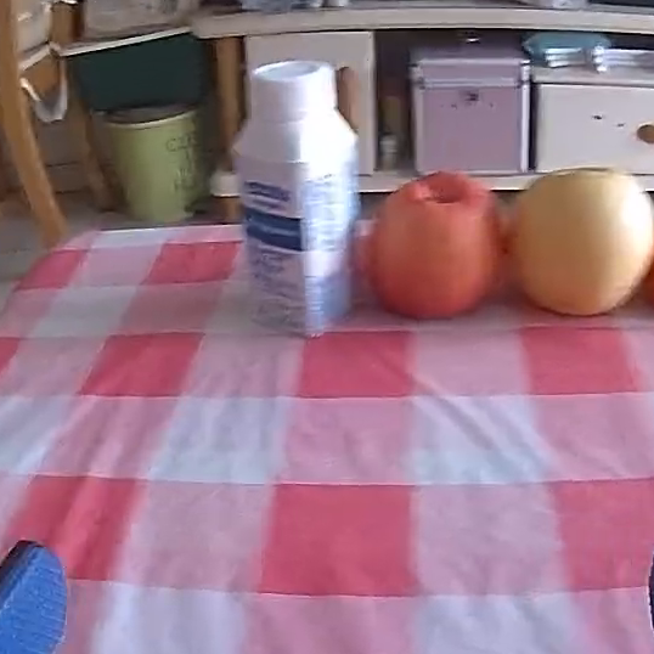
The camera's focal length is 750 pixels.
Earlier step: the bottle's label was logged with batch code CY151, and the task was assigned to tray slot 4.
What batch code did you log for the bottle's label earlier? The batch code logged for the bottle's label was CY151.
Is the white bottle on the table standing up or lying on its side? Standing upright
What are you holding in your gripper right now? Nothing
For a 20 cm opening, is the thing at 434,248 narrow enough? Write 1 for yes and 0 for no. 1
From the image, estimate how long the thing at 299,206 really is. 13.9 cm
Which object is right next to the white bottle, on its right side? The red apple
